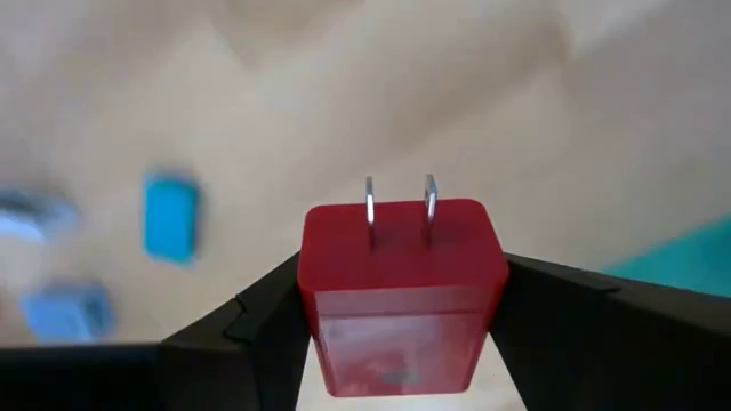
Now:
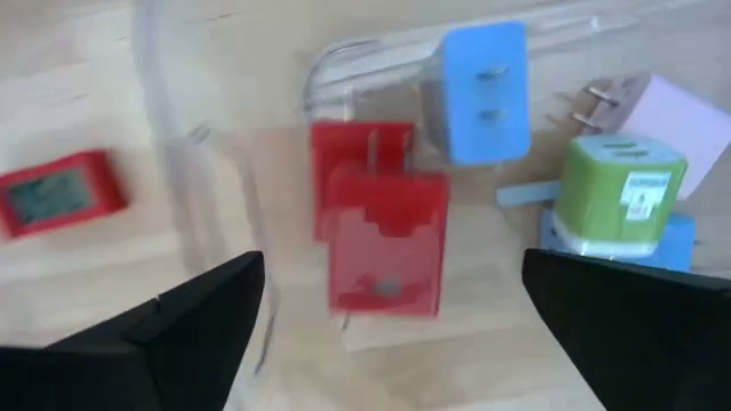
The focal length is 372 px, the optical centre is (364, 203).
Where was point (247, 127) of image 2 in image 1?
out of view
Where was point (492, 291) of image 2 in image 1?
out of view
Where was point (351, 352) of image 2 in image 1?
out of view
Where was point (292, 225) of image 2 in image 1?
out of view
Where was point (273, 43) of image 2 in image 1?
out of view
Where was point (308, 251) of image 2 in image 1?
out of view
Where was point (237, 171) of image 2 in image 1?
out of view
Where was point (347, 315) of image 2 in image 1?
out of view
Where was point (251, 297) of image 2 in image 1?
on the gripper
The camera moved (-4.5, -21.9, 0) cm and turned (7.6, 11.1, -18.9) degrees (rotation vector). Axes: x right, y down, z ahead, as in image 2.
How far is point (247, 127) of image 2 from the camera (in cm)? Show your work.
Match in image 1: out of view, so can't triangulate
Depth ≈ 19.1 cm
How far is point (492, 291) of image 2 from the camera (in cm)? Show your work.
Match in image 1: out of view, so can't triangulate
Depth ≈ 20.5 cm
